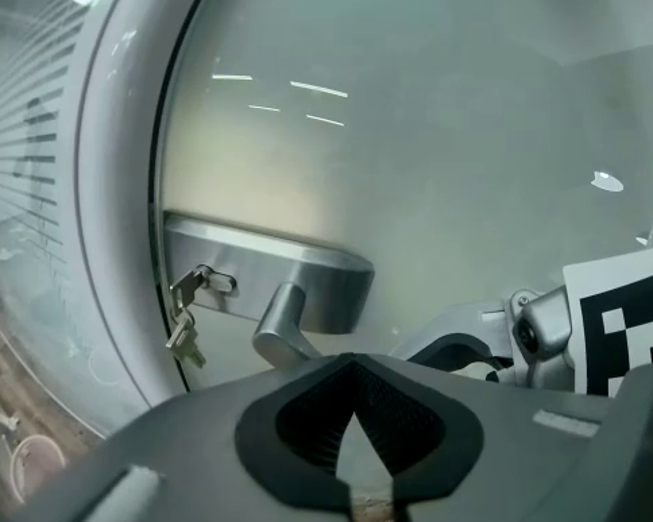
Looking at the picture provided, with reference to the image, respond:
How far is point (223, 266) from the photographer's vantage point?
181 millimetres

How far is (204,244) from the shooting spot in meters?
0.177

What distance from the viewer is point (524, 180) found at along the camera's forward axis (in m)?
0.127

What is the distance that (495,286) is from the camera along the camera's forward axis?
17.3 centimetres
